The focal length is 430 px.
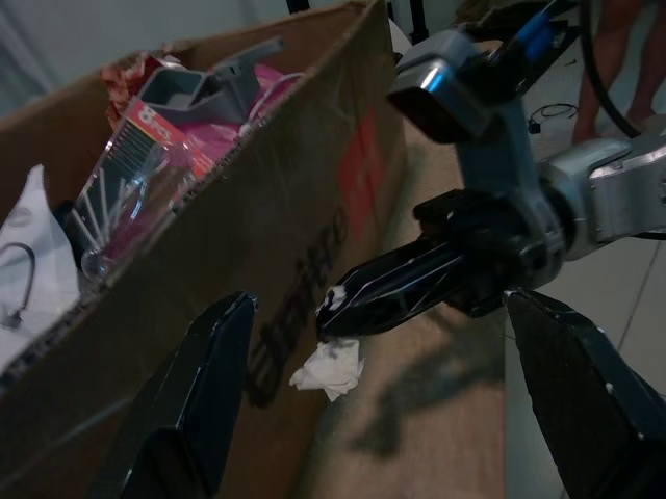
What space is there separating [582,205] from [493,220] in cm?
5.4

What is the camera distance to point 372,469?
22.7 centimetres

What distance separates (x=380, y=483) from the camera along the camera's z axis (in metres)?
0.220

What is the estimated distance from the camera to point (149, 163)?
0.265 metres

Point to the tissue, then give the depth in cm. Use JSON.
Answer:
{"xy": [330, 366], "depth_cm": 18.2}

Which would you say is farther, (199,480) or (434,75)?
(434,75)

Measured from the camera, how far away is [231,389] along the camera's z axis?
86mm

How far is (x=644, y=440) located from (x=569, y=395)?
17 mm

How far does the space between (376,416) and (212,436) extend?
19.3cm

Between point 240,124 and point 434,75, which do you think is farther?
point 240,124

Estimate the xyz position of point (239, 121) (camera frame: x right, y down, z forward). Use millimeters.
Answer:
(-70, -92, 307)

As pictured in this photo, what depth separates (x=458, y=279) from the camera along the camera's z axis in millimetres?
201

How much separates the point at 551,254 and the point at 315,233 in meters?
0.117

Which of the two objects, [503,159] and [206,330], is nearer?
[206,330]

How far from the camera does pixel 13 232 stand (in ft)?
0.900

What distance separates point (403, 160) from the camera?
16.62 inches

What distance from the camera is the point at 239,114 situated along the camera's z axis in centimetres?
30.7

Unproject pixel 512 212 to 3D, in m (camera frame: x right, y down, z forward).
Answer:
(0.084, -0.017, 0.201)
